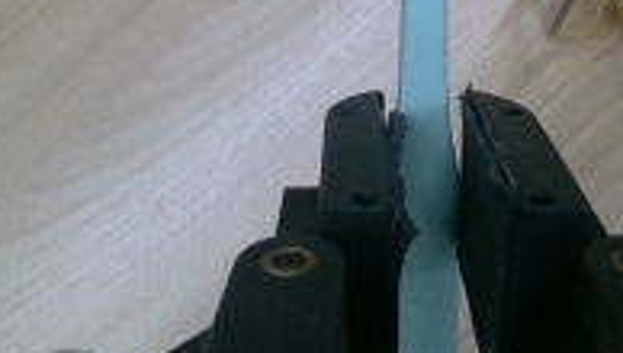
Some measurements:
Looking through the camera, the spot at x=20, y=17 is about twenty-four centimetres away.
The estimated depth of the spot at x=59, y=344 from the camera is twenty-four centimetres.
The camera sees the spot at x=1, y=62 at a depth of twenty-four centimetres.
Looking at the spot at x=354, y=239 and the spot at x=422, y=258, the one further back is the spot at x=422, y=258.
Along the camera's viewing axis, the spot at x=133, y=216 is twenty-four centimetres out.
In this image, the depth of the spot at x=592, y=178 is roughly twenty-two centimetres.
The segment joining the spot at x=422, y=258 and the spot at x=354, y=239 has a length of three centimetres.
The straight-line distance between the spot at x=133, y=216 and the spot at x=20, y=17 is eight centimetres.
